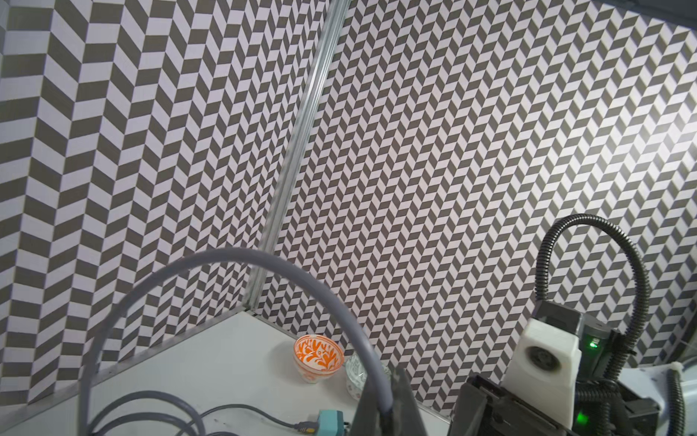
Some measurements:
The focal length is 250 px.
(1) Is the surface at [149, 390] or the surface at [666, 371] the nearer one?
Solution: The surface at [666, 371]
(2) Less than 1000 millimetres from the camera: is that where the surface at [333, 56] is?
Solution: Yes
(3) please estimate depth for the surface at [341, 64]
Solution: 656 millimetres
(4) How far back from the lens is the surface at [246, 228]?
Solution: 646 millimetres
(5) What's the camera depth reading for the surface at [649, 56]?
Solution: 457 millimetres
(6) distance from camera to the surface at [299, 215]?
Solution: 707 millimetres
